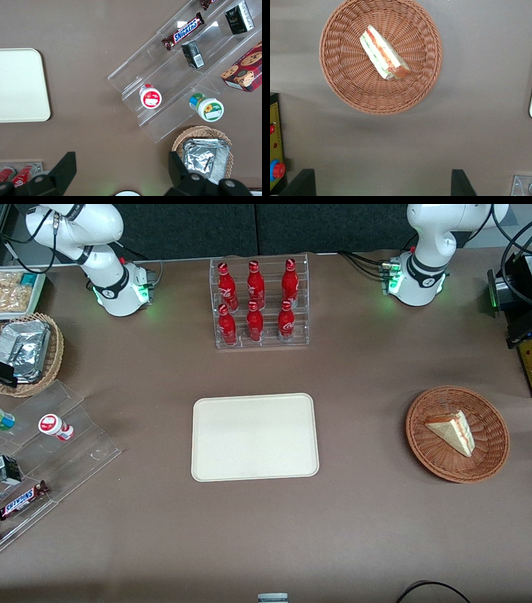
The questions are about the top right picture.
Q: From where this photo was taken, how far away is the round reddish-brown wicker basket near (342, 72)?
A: 60.2 cm
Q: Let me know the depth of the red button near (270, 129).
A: 61.5 cm
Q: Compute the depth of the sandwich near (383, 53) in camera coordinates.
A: 50.3 cm
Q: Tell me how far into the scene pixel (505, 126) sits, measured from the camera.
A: 64.9 cm
